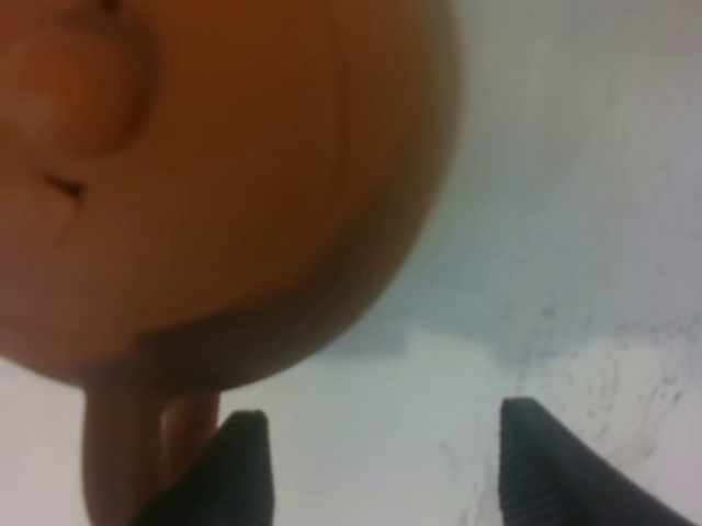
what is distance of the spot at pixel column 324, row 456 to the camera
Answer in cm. 18.3 centimetres.
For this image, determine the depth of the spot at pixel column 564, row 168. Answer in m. 0.165 metres.
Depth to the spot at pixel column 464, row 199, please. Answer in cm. 16.6 centimetres.
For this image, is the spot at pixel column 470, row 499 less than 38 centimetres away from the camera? Yes.
